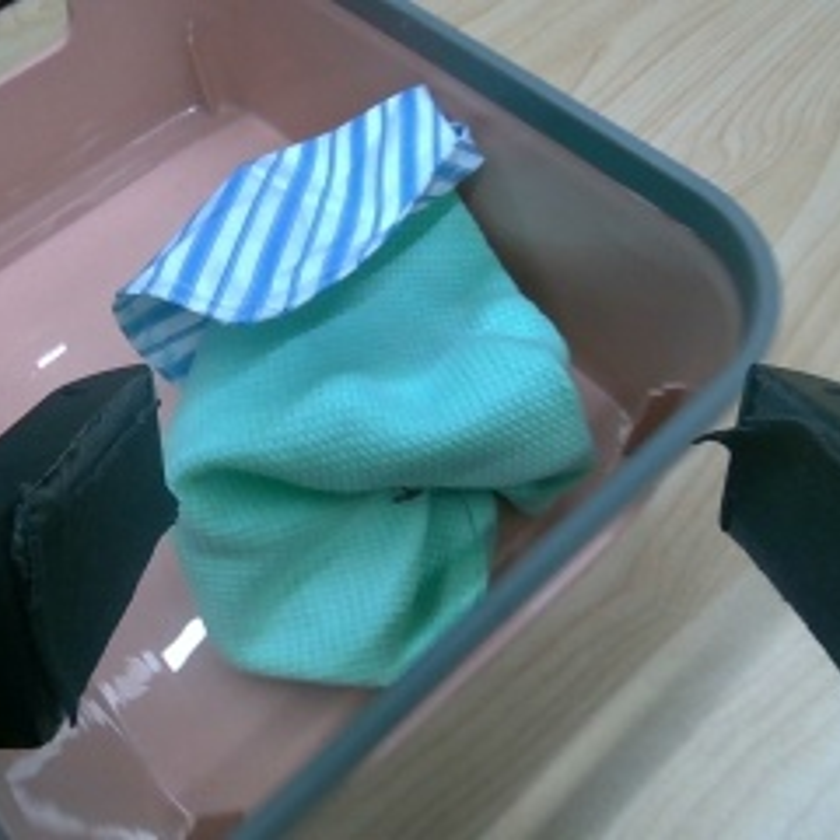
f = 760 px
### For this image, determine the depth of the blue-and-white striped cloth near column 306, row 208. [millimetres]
~201 millimetres

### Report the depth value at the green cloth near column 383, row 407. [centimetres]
~18.2 centimetres

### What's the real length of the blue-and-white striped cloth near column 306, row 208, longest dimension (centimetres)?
~10.4 centimetres

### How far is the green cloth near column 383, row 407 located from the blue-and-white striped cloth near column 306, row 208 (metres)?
~0.060 metres

